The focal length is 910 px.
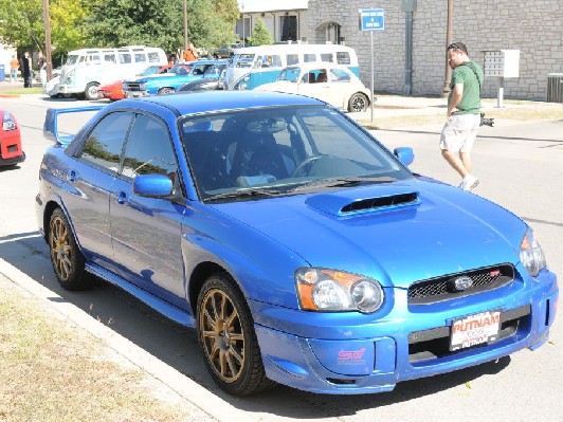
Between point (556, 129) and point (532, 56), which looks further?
point (532, 56)

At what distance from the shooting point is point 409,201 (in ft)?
16.8

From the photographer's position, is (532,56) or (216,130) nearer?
(216,130)

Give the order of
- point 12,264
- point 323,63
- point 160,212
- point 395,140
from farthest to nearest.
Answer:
point 323,63 → point 395,140 → point 12,264 → point 160,212

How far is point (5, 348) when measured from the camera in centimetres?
543

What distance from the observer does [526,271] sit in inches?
188

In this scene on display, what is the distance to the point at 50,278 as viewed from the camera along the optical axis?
770 cm

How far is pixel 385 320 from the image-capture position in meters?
4.27

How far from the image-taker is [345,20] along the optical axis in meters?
40.2

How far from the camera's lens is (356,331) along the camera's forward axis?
168 inches

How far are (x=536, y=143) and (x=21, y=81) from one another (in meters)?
49.2

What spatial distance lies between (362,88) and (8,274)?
20.0m

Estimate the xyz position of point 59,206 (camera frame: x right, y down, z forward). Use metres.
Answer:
(-1.75, -0.03, 7.21)

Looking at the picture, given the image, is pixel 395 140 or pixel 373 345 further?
pixel 395 140

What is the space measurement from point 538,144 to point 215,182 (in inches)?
517

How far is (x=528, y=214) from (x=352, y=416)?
5962mm

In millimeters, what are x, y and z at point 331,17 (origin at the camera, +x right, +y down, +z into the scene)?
(2258, -8698, 41057)

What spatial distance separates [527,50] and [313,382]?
28863 millimetres

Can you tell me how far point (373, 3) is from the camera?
125 ft

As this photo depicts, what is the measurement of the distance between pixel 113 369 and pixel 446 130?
701 cm

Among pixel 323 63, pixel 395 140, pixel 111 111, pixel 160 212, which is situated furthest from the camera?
pixel 323 63

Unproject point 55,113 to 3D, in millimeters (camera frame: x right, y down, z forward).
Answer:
(-2064, -889, 8356)

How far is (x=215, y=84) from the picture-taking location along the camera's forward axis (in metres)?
29.8
